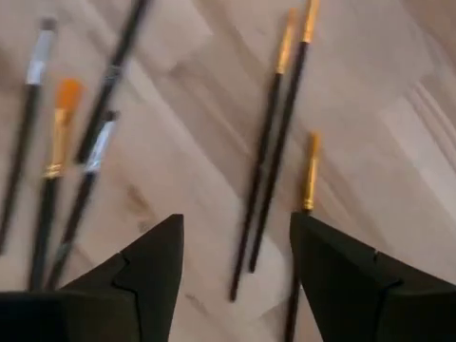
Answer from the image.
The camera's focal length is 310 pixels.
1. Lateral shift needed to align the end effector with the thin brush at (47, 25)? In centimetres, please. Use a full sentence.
The left-right offset of the thin brush at (47, 25) with respect to the end effector is 10.4 cm to the left.
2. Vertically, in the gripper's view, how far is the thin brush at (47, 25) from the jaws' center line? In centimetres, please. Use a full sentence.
From the hand camera's perspective, the thin brush at (47, 25) is offset from the gripper centerline by 7.2 cm up.
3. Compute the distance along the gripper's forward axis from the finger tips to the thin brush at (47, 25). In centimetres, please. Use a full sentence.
The thin brush at (47, 25) lies ahead of the gripper tips, along the gripper axis, by 9.4 cm.
